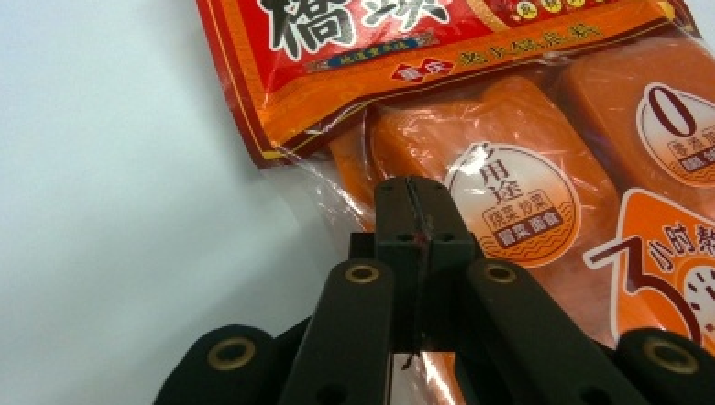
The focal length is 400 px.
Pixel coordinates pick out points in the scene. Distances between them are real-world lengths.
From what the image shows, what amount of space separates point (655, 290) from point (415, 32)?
0.321 feet

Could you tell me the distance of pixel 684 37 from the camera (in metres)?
0.14

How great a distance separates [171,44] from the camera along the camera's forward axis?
0.14 metres

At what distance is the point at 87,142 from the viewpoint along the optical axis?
0.12 meters

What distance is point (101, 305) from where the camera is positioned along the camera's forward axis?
105 millimetres

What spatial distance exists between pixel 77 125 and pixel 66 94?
0.044 ft

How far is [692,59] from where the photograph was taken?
0.13 m

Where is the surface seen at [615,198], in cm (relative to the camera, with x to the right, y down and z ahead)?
(6.8, -0.1, 10.3)

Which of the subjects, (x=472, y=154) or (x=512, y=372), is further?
(x=472, y=154)

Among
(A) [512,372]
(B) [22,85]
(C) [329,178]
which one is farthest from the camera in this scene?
(B) [22,85]

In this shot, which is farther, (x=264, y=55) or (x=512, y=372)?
(x=264, y=55)

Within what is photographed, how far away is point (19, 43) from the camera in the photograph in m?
0.14

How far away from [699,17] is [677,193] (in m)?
0.12

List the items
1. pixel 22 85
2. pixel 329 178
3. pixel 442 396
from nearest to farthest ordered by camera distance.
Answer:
pixel 442 396 → pixel 329 178 → pixel 22 85

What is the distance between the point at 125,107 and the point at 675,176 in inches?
6.52

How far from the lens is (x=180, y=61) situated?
0.453 ft

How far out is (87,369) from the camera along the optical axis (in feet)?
0.32

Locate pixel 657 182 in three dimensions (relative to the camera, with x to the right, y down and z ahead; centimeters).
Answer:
(8.2, -0.5, 10.5)

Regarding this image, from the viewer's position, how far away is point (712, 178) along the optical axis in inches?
4.19

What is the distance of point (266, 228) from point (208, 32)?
6.6cm

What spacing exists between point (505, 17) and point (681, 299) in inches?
3.93

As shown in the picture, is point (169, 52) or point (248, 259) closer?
point (248, 259)

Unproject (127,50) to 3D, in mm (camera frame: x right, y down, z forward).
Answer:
(-80, -53, 138)
